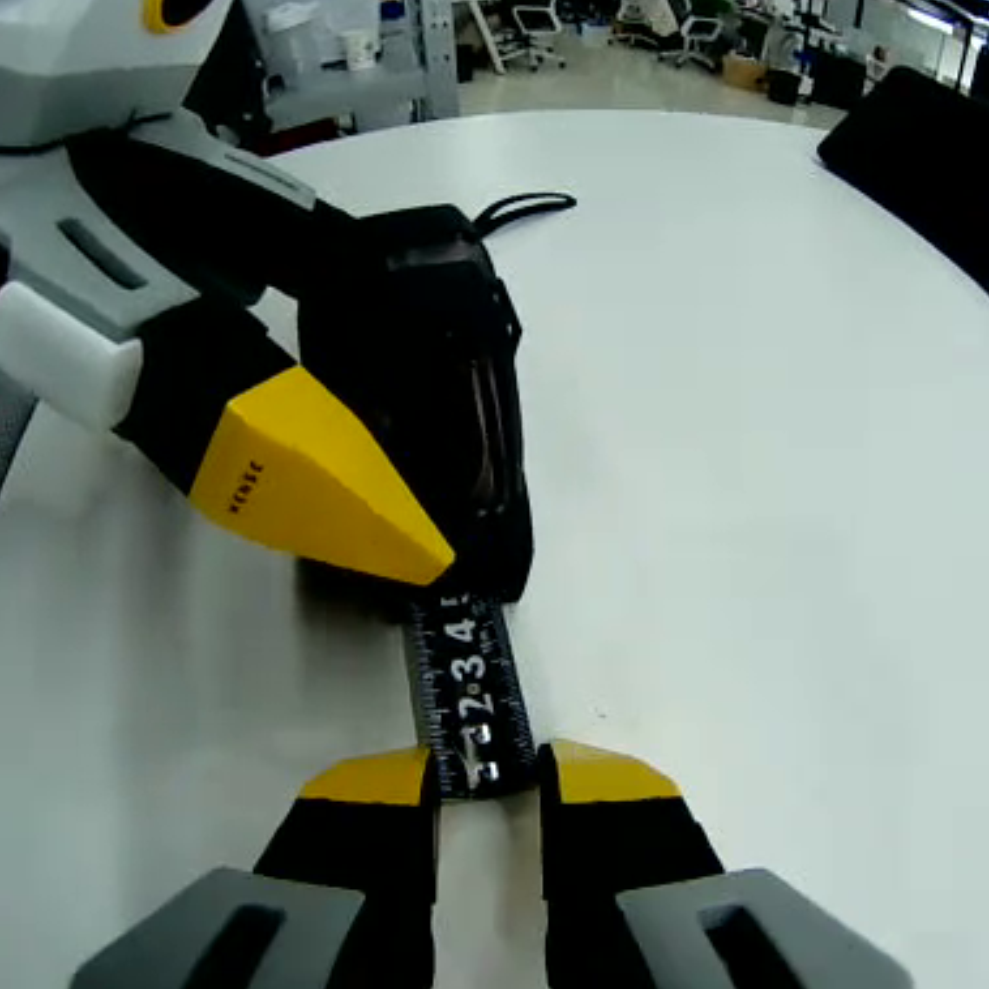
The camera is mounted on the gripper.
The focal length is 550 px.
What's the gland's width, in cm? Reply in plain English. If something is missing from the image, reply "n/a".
n/a
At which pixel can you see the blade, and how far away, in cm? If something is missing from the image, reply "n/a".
(471,684), 11.9 cm
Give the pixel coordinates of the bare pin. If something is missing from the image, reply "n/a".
n/a
